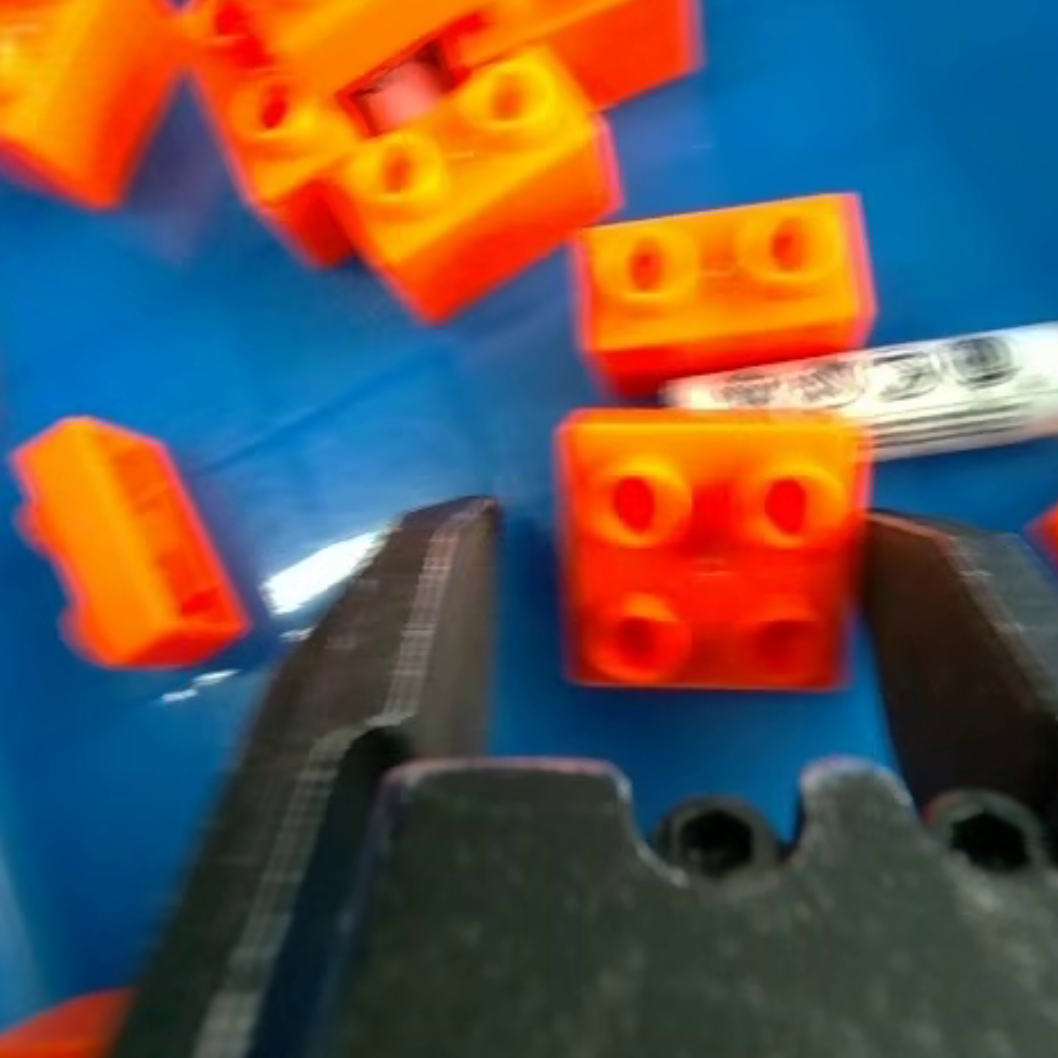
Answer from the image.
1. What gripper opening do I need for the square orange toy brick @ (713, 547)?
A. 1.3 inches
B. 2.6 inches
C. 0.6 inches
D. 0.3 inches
A
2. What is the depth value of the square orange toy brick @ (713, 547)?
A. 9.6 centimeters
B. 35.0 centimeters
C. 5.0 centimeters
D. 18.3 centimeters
A
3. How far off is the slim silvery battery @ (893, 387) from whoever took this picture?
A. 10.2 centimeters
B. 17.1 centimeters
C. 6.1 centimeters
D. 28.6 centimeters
A
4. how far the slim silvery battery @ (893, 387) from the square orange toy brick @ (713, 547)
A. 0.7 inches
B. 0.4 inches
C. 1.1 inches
C
